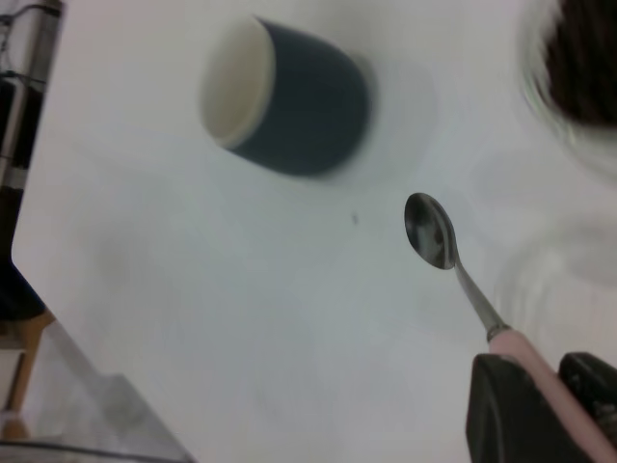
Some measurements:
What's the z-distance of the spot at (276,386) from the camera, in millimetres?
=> 441 mm or so.
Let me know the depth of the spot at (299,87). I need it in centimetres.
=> Approximately 35.0 cm.
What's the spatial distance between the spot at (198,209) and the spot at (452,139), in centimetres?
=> approx 27.3 cm
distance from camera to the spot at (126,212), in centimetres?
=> Looks like 64.7 cm.
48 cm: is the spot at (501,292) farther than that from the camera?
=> no
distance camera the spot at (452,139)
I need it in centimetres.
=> Looks like 34.5 cm.
